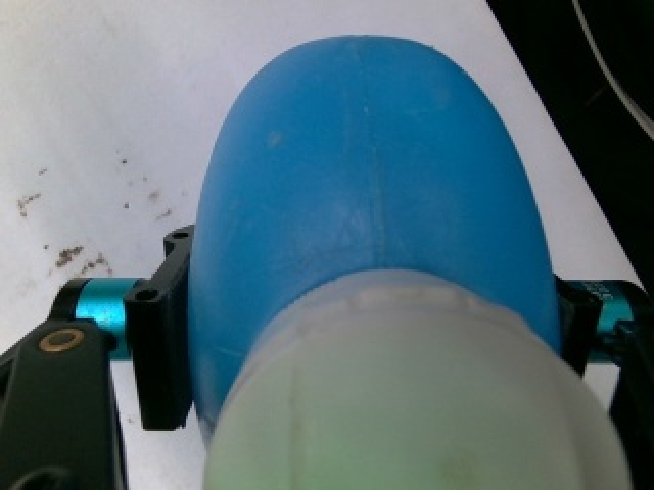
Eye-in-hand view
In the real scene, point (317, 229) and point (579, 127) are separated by 312 mm, point to point.
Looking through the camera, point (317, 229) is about 82 mm away.
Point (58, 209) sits 215 mm from the camera.
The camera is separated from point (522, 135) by 220 mm.
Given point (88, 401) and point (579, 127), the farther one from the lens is point (579, 127).
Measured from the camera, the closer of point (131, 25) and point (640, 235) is point (131, 25).
